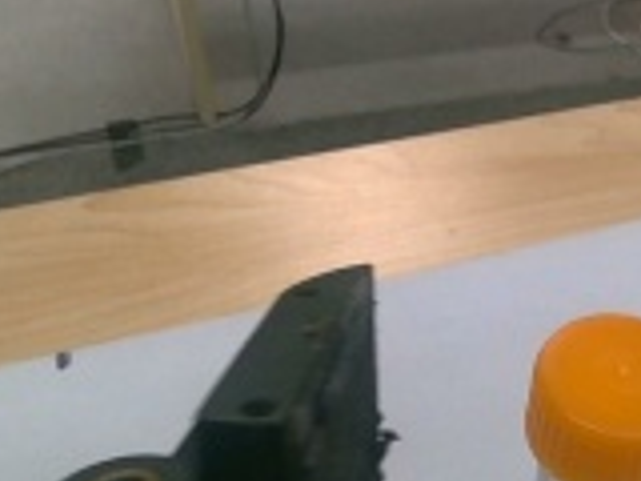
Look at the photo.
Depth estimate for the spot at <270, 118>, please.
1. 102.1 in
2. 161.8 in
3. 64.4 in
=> 3.
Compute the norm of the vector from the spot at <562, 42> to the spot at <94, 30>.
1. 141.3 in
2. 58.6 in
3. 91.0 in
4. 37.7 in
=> 4.
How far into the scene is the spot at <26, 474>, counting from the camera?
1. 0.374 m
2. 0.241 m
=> 2.
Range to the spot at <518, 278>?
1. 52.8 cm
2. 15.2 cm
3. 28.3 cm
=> 3.
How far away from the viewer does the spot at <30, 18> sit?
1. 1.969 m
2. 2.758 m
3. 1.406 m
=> 1.
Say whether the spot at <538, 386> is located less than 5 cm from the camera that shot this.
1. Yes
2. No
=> 2.
